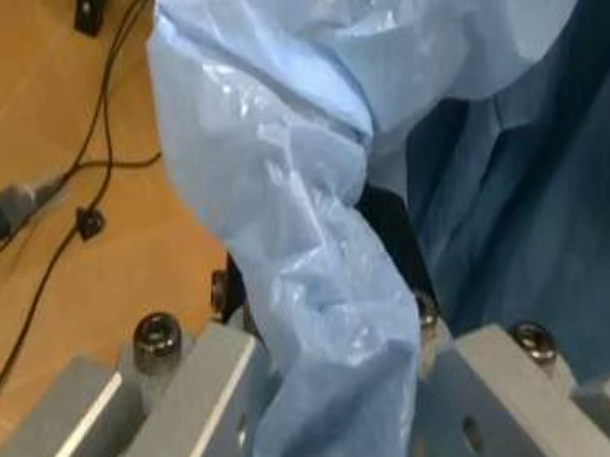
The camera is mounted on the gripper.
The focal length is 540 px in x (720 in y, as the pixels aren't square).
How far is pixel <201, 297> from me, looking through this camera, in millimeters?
948 millimeters.
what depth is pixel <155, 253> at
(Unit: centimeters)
95.8 centimeters.
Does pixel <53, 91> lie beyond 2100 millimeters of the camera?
No.
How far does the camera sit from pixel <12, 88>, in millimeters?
1000 millimeters.
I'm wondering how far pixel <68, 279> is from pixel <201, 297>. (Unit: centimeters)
22.8 centimeters.
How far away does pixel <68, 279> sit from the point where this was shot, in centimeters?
87.5 centimeters.
